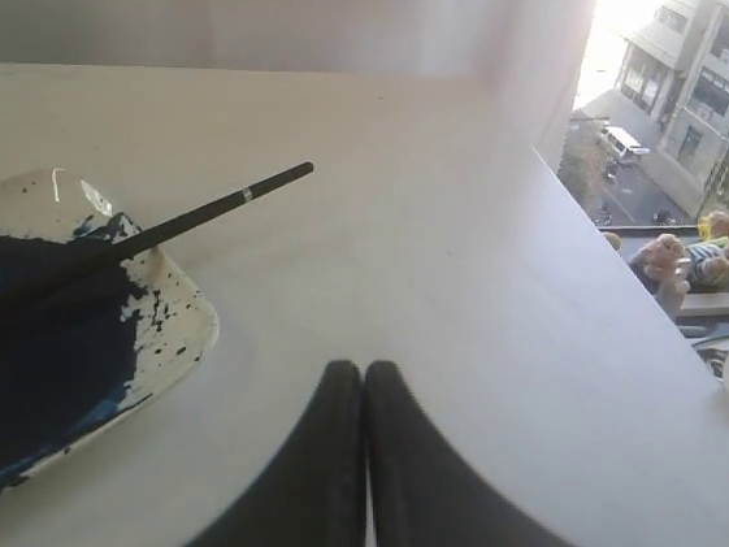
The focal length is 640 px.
**Depth reading at the brush handle at x=198, y=222? (in millimeters) Return JSON.**
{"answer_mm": 403}

**Which one is closer to the lens, point x=355, y=160 or point x=159, y=455, in this image? Return JSON.**
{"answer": "point x=159, y=455"}

**I want to know how far point x=447, y=399 is from the camera. (in millimeters) Return JSON.**
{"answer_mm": 342}

**Point x=315, y=428 is less than 130 mm from camera, true? Return JSON.**
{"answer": true}

**Guess how far point x=428, y=283 is from the lens. (in millimeters) Return JSON.**
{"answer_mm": 420}

**How far away from the viewer does point x=235, y=425 sit? (in millimeters) Return JSON.**
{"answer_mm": 317}

